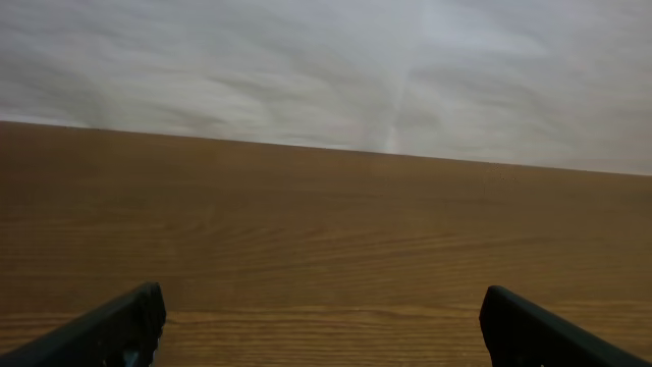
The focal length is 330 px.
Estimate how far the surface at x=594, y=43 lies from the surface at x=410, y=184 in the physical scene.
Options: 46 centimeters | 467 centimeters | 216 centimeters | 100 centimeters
46 centimeters
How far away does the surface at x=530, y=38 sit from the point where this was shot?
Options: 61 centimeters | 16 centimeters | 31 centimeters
61 centimeters
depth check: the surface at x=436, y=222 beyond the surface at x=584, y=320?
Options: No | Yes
Yes
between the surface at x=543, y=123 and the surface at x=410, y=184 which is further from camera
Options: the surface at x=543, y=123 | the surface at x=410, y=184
the surface at x=543, y=123
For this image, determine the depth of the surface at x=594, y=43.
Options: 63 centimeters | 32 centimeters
63 centimeters
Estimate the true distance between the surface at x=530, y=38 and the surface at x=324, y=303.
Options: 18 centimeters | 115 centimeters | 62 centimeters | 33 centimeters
62 centimeters
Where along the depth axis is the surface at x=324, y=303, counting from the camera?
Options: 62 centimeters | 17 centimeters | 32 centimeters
32 centimeters
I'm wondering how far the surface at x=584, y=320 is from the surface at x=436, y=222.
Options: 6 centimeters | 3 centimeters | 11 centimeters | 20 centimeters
20 centimeters
